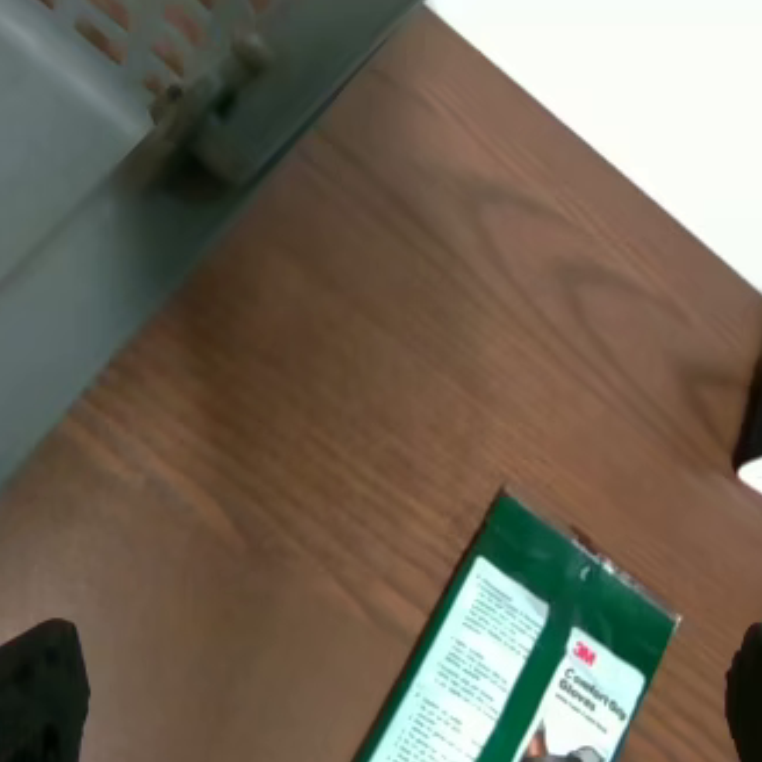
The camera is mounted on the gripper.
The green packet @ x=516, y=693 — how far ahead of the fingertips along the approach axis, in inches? 8.7 inches
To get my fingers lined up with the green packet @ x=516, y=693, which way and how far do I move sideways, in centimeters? 5.6 centimeters to the right
